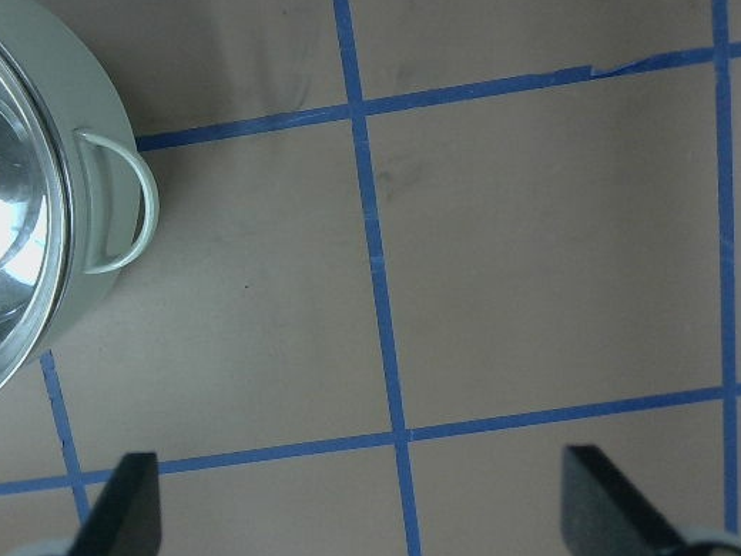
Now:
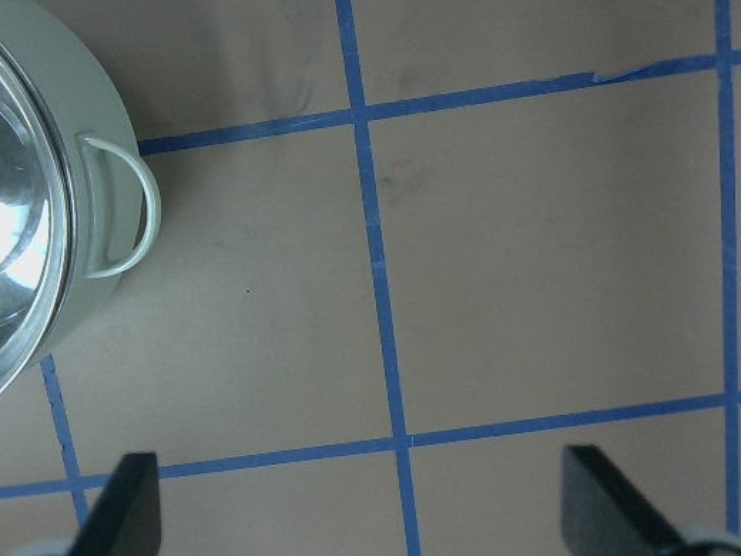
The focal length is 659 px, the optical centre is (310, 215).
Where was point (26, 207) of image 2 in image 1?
[24, 203]
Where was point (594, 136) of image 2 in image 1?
[592, 130]
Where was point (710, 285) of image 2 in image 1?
[708, 279]
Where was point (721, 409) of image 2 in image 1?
[719, 402]
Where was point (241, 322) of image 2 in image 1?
[240, 318]
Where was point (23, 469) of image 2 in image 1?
[24, 466]
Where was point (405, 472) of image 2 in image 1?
[404, 466]
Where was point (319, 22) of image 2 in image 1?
[317, 17]
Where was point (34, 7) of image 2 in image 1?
[31, 4]
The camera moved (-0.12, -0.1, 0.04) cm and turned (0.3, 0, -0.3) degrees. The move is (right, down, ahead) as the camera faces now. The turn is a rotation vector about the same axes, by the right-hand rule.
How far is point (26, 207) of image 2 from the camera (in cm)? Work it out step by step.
Match in image 1: (24, 203)
Lens distortion: small
Without the rotation = (24, 203) rotated by (-0.3, 0, 0.3) degrees = (24, 205)
Shift in x = 24 - 26 = -2 px, too small to triangulate
Depth by eye ~ 39.7 cm
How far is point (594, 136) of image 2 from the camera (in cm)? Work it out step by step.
Match in image 1: (592, 130)
Lens distortion: small
Without the rotation = (592, 130) rotated by (-0.3, 0, 0.3) degrees = (592, 135)
Shift in x = 592 - 594 = -2 px, too small to triangulate
Depth by eye ~ 43.1 cm
